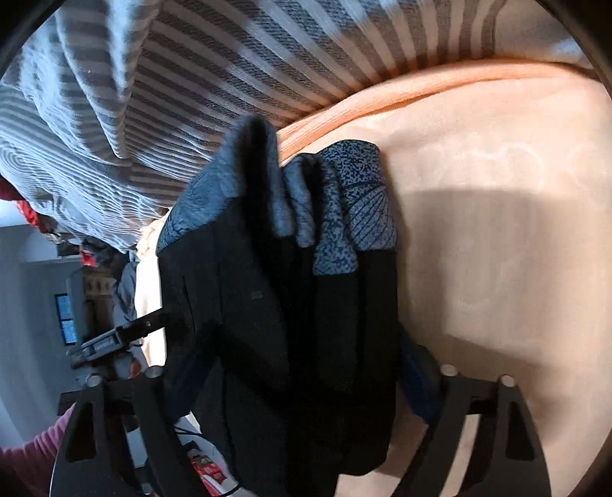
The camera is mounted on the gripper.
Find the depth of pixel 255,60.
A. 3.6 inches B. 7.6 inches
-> A
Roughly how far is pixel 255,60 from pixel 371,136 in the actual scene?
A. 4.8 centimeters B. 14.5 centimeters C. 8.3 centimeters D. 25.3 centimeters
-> C
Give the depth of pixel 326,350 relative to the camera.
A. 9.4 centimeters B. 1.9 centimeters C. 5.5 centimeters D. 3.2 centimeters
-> A
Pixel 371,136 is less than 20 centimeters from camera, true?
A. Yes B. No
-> A
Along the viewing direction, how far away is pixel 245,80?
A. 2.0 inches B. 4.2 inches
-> B
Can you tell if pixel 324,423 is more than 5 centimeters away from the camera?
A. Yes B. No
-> A
